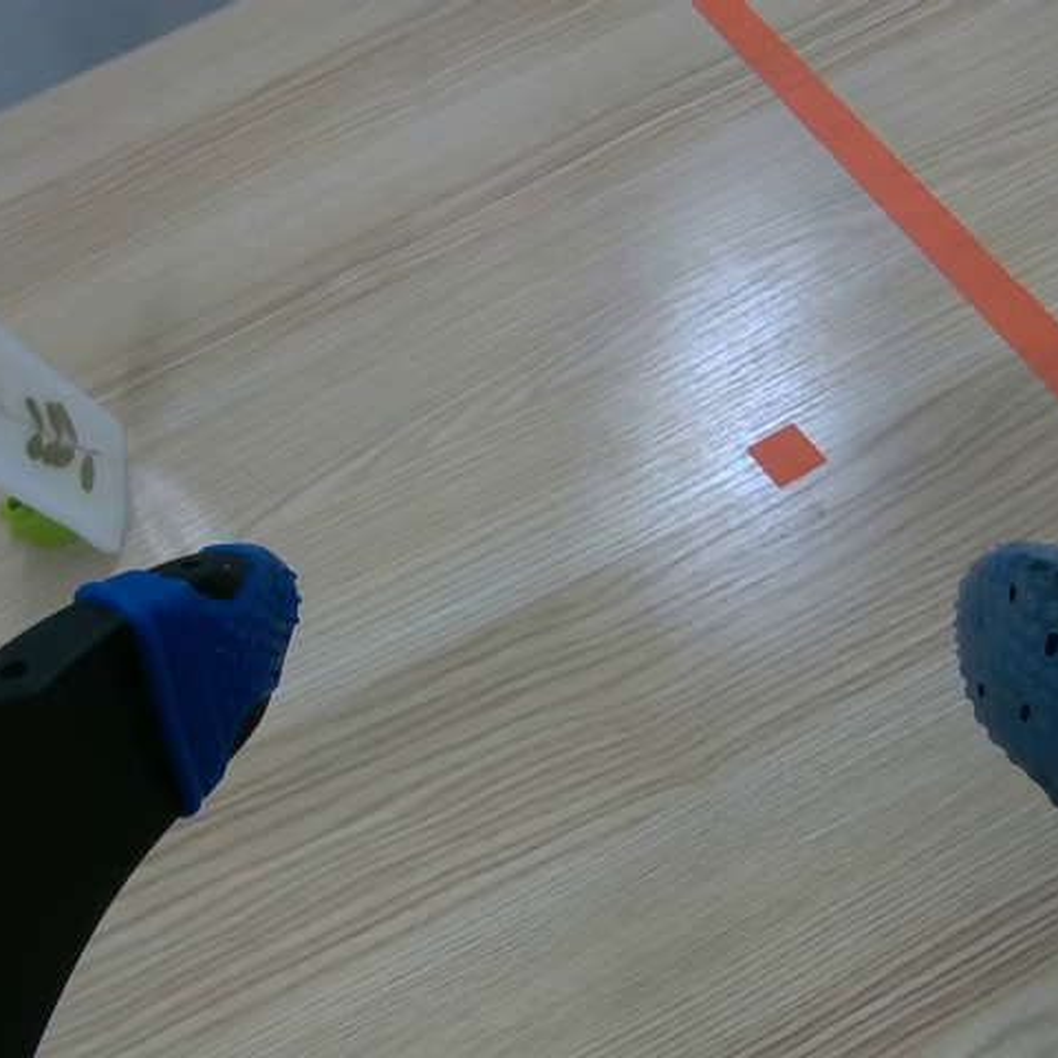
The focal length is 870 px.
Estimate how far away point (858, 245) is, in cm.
33.9
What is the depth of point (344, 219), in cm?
39.0
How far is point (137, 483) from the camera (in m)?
0.356
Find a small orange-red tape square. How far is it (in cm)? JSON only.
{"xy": [787, 457], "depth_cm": 31.2}
